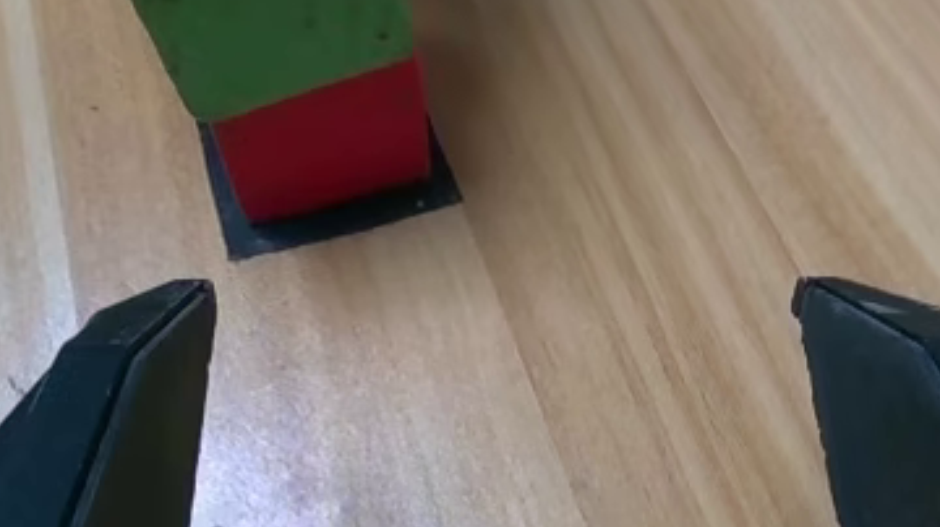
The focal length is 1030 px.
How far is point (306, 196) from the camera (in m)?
0.200
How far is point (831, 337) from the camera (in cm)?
11.7
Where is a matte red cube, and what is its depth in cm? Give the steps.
Position in the image: (351, 139)
Endpoints: (231, 180), (426, 115)
Span in the image = √((426 − 231)² + (180 − 115)²) = 206 px
Real span ≈ 3.8 cm
Distance from the camera = focal length × real span / span in the image = 1030 × 3.8 / 206 = 19.0 cm
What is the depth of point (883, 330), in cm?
10.5
